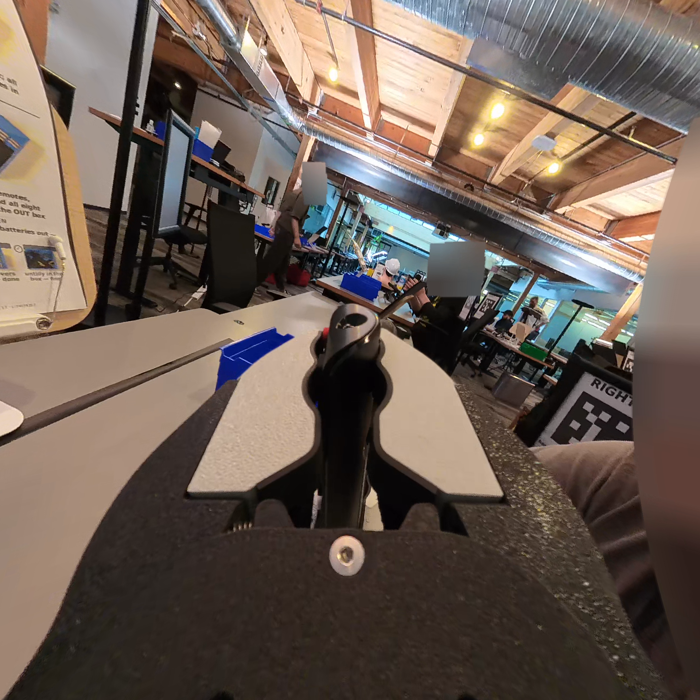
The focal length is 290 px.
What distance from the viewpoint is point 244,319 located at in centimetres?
102.4

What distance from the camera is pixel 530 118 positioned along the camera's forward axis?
3841mm

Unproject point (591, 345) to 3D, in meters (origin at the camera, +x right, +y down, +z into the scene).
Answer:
(2.386, -0.045, 2.896)

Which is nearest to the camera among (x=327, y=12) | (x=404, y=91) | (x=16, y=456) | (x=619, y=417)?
(x=16, y=456)

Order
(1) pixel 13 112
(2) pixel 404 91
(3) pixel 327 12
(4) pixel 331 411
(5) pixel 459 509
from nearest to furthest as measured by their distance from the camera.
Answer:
1. (5) pixel 459 509
2. (4) pixel 331 411
3. (1) pixel 13 112
4. (3) pixel 327 12
5. (2) pixel 404 91

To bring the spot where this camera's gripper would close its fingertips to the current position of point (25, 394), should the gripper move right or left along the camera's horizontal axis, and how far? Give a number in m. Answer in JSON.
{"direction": "left", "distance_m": 0.411}

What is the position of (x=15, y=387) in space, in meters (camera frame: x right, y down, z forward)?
(-0.427, 0.048, 0.375)

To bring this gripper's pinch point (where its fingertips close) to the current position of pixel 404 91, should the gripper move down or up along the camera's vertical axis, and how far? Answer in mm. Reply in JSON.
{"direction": "up", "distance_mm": 3924}

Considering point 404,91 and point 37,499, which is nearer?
point 37,499

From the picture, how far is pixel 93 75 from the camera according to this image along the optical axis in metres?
3.71

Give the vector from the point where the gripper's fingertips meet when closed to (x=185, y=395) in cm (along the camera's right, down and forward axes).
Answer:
(-27.8, 8.4, 35.3)

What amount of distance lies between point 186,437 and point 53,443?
40.0 centimetres

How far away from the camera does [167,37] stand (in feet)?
16.27

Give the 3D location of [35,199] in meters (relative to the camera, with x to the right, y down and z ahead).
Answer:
(-0.308, -0.147, 0.287)

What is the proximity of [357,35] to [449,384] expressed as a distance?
15.423 ft

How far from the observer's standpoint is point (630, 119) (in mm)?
3141

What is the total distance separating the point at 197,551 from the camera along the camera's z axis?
0.05 meters

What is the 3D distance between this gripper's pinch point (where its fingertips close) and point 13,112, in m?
0.38

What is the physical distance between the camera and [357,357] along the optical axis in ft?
0.33

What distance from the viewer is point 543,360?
166.13 inches

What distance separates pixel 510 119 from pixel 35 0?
4791 millimetres

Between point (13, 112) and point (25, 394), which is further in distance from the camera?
point (25, 394)

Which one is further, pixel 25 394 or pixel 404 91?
pixel 404 91

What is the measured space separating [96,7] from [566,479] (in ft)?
20.23

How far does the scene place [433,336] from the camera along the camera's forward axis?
2.12 meters

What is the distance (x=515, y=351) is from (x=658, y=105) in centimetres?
285.8

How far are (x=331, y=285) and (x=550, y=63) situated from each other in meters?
2.00
